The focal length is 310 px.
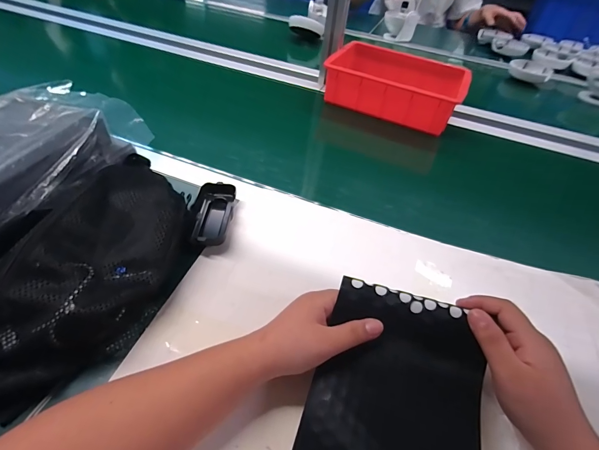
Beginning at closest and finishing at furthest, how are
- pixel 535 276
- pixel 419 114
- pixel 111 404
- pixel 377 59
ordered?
pixel 111 404 → pixel 535 276 → pixel 419 114 → pixel 377 59

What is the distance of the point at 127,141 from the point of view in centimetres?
44.8

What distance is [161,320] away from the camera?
1.078 ft

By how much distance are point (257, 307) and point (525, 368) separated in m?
0.246

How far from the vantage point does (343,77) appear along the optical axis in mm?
666

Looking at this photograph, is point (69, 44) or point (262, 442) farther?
point (69, 44)

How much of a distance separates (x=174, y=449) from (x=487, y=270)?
40.2 cm

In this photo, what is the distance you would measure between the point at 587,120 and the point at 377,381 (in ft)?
3.624

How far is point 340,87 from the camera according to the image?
67.6 cm

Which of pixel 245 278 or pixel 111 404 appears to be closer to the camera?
pixel 111 404

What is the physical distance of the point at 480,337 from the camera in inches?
10.04

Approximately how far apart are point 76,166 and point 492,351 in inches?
18.75

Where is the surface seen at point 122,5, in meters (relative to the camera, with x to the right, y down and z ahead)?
(-0.983, -1.215, 1.745)

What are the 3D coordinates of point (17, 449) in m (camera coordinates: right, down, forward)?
(-0.177, 0.141, 0.198)

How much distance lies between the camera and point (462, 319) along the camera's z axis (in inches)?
10.57

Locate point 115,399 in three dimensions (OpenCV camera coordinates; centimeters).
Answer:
(-13.1, 12.4, 22.4)

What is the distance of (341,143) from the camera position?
0.862 m

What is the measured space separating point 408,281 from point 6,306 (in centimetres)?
41.0

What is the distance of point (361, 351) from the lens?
0.276m

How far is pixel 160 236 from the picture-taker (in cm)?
34.1

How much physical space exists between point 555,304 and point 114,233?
522 millimetres

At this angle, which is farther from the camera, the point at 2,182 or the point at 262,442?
the point at 2,182

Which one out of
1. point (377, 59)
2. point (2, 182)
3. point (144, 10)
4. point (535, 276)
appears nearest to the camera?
point (2, 182)
